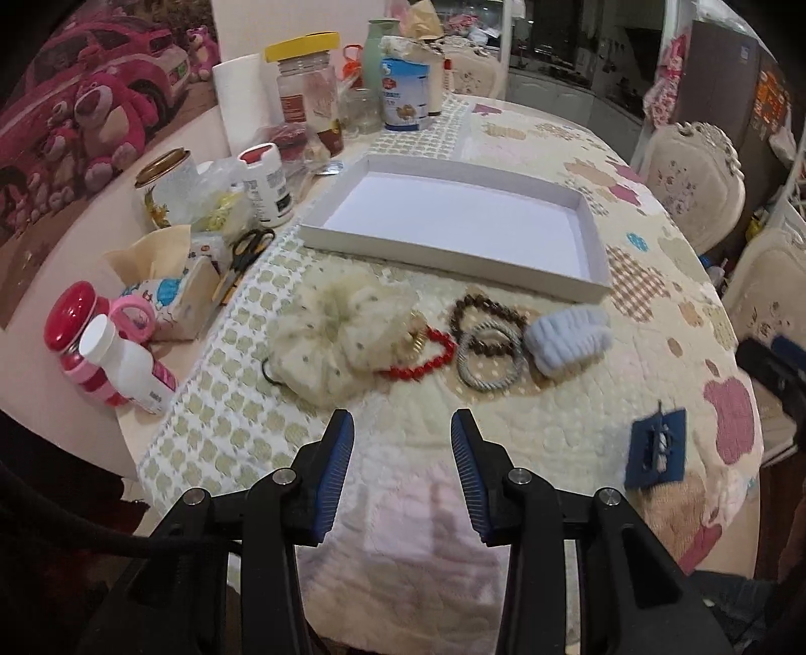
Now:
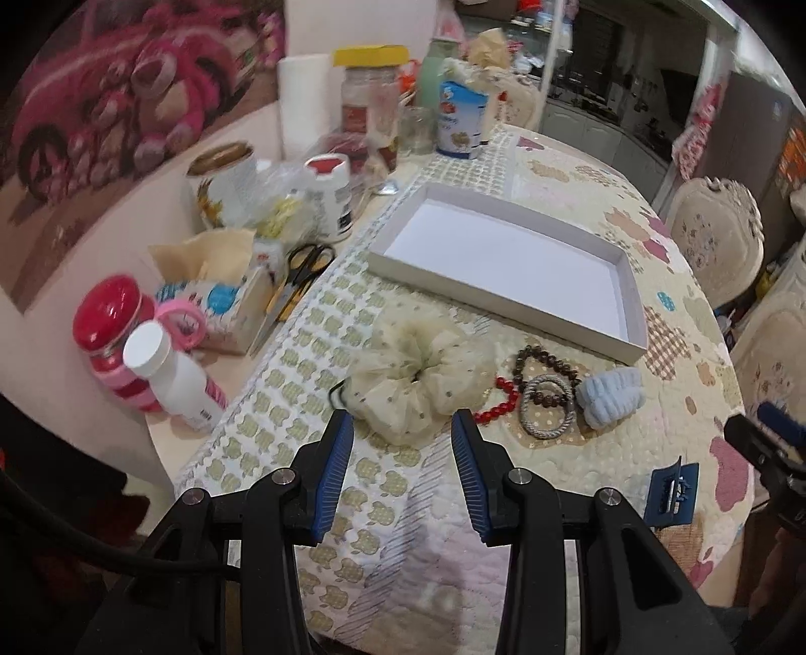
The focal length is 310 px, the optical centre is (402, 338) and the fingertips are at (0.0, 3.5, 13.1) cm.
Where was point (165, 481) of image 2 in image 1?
[132, 468]
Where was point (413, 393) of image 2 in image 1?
[329, 350]
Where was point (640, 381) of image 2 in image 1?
[605, 321]
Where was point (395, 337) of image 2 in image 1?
[314, 299]
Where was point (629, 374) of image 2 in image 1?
[586, 312]
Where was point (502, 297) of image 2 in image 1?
[443, 250]
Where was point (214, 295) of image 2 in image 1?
[162, 289]
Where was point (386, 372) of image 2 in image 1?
[304, 333]
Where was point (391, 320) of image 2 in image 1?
[312, 284]
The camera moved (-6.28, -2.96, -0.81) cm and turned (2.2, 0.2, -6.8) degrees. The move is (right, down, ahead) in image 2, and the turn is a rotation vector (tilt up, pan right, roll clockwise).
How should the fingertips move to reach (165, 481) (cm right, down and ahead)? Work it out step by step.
Same point in image 1: (132, 468)
Lens distortion: too large to triangulate
Depth ~ 20.6 cm
Right of the camera ~ -22.6 cm
Down from the camera ~ 13.6 cm
From the fingertips = (right, down, depth) - fingertips = (-22.6, 13.6, 20.6) - (0.0, 3.5, 13.1) = (-22.6, 10.1, 7.5) cm
Between the fingers? no
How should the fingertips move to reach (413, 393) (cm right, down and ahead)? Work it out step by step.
Same point in image 1: (329, 350)
Lens distortion: small
With the camera's turn undone = (329, 350) rotated by (-2.2, -0.2, 6.8) degrees = (326, 353)
Shift in x = 326 - 413 = -87 px
Pixels from centre = 326 - 402 = -76 px
Depth = (focal length * move right - pixels from centre * move ahead) / shift = (310 * (-6.28) - (-76) * (-0.81)) / (-87) = (-1946.8 - 61.56) / (-87) = -2008.36 / (-87) = 23.1 cm
Right of the camera = (x - centre x) * depth / focal length = (413 - 402) * 23.1 / 310 = 0.8 cm
Down from the camera = (y - centre y) * depth / focal length = (393 - 338) * 23.1 / 310 = 4.1 cm
From the fingertips = (right, down, depth) - fingertips = (0.8, 4.1, 23.1) - (0.0, 3.5, 13.1) = (0.8, 0.6, 10.0) cm
Between the fingers? no
